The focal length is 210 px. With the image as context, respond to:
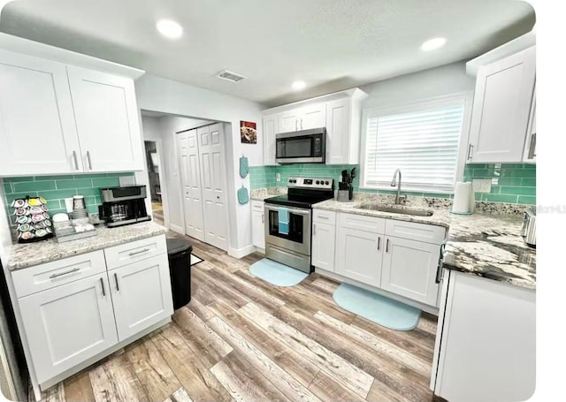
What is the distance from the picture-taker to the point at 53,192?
5.50 ft

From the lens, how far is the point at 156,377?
1.43 metres

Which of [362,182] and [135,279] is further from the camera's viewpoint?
[362,182]

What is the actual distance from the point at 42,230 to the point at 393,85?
3489 millimetres

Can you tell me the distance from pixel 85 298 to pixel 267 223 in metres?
2.01

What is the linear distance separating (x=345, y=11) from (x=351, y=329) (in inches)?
93.2

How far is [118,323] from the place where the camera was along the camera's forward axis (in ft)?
5.08

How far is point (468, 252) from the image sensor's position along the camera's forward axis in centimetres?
114

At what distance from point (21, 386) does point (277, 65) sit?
2965mm

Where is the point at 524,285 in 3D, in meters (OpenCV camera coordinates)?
(0.99, 0.35, 0.86)

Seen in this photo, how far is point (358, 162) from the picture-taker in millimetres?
2768

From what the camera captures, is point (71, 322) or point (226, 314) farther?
point (226, 314)

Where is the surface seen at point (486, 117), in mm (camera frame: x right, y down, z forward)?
(1623, -662, 1672)

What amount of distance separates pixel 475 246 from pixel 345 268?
1.36m

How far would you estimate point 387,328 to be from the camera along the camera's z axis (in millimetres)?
1845

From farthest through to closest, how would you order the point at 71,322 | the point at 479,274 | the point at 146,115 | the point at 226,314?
the point at 146,115, the point at 226,314, the point at 71,322, the point at 479,274

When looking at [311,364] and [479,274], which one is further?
[311,364]

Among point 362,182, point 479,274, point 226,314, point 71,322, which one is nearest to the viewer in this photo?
point 479,274

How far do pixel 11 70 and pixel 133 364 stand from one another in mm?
2083

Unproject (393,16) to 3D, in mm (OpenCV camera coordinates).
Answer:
(703, -1180, 1341)

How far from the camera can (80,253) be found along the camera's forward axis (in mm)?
1341

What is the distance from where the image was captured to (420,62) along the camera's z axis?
200 centimetres

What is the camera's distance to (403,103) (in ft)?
7.82
